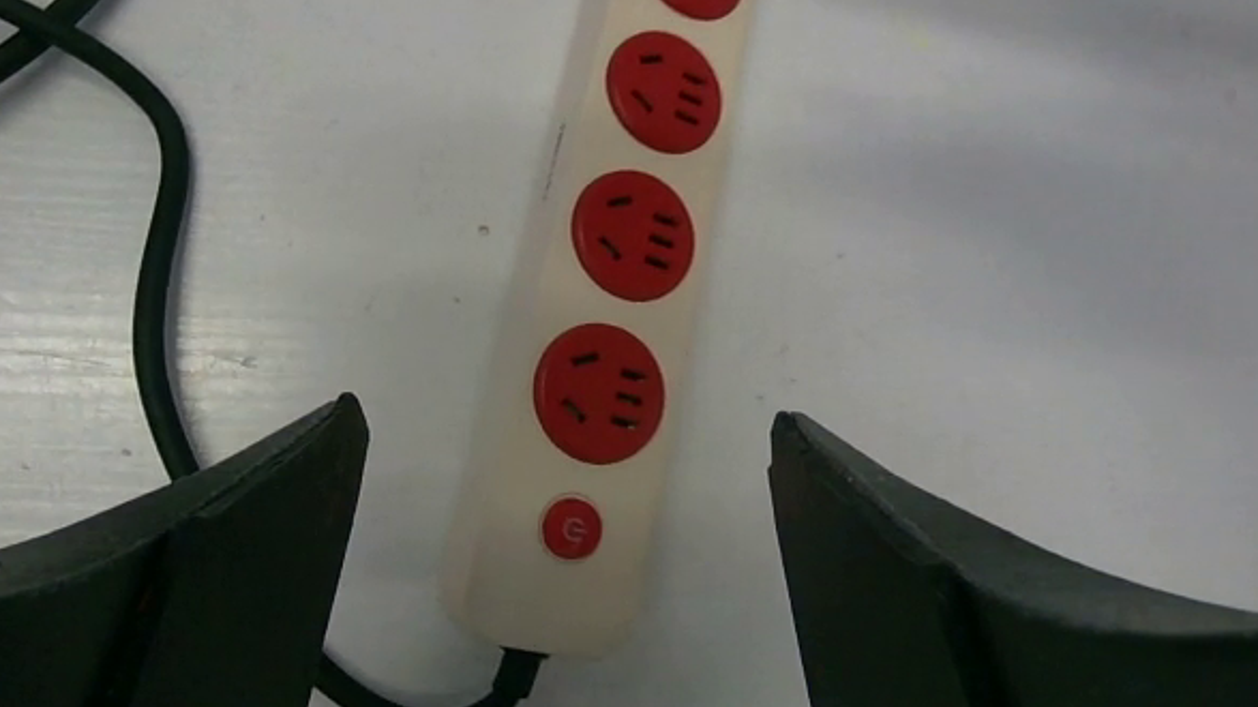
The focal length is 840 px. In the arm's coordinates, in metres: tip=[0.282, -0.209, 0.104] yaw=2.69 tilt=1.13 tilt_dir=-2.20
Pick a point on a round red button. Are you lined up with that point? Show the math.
Round red button: pixel (571, 525)
Spot straight below the gripper: (480, 452)
Error right in the picture ≈ 0.022 m
Error up in the picture ≈ -0.017 m
Picture right, in the arm's axes = (cos(yaw), sin(yaw)) = (cos(2.69), sin(2.69)) = (-0.900, 0.436)
Picture up, in the arm's axes = (-sin(yaw), cos(yaw)) = (-0.436, -0.900)
Move = error right × picture right + error up × picture up = 0.022 × (-0.900, 0.436) + (-0.017) × (-0.436, -0.900) = (-0.012, 0.025) m
New position = tip + move = (0.282, -0.209) + (-0.012, 0.025) = (0.270, -0.184) m
Distance to move = √((-0.012)² + 0.025²) = 0.028 m
Lined up (within 0.02 m)? 0.028 ≥ 0.02, so no
